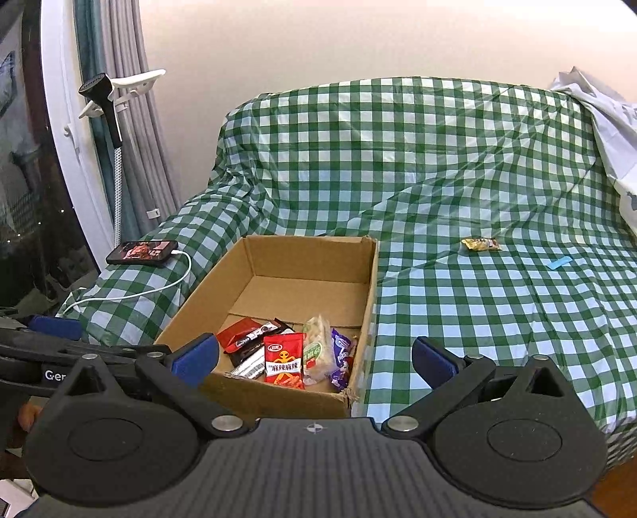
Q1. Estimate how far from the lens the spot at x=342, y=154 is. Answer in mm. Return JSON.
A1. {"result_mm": 791}

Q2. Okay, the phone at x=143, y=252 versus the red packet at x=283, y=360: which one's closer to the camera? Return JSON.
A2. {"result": "red packet"}

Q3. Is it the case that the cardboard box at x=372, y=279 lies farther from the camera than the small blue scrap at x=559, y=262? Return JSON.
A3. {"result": false}

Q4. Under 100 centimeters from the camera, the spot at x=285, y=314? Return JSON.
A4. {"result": true}

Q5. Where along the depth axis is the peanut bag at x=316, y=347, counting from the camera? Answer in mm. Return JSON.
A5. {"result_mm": 423}

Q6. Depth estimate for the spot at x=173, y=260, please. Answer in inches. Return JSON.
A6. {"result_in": 21.1}

